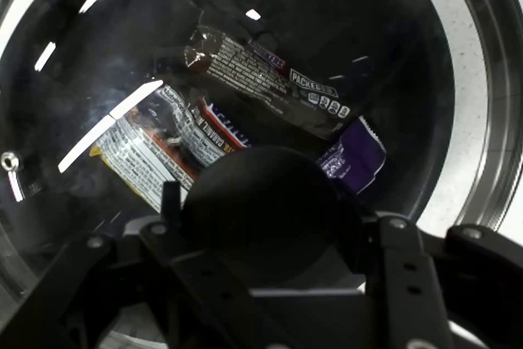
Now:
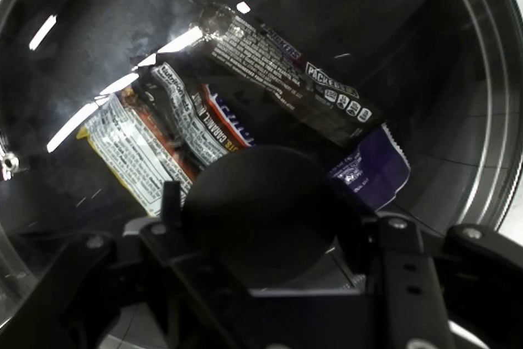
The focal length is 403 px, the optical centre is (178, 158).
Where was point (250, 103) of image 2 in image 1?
[243, 111]
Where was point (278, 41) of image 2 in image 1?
[264, 54]
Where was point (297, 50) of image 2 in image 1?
[281, 59]
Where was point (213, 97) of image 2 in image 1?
[209, 106]
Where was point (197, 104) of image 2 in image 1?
[196, 116]
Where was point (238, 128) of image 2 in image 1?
[233, 131]
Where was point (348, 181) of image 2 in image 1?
[333, 170]
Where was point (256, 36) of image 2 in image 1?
[245, 53]
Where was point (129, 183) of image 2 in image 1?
[141, 192]
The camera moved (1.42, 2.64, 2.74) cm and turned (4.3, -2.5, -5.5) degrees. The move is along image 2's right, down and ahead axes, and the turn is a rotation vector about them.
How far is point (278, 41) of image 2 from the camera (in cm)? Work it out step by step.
Same point in image 1: (264, 54)
Lens distortion: small
Corrected for the turn = (264, 54) rotated by (-4.3, 2.5, 5.5) degrees = (289, 94)
Shift in y = 94 - 41 = 53 px
Pixels from centre = 94 - 158 = -64 px
Depth = (focal length × move down - pixels from centre × move ahead) / shift = (403 × 2.64 - (-64) × 2.74) / 53 = (1063.92 - (-175.36)) / 53 = 1239.28 / 53 = 23.4 cm
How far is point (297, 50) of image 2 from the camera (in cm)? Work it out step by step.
Same point in image 1: (281, 59)
Lens distortion: small
Corrected for the turn = (281, 59) rotated by (-4.3, 2.5, 5.5) degrees = (306, 101)
Shift in y = 101 - 50 = 51 px
Pixels from centre = 101 - 158 = -57 px
Depth = (focal length × move down - pixels from centre × move ahead) / shift = (403 × 2.64 - (-57) × 2.74) / 51 = (1063.92 - (-156.18)) / 51 = 1220.1 / 51 = 23.9 cm
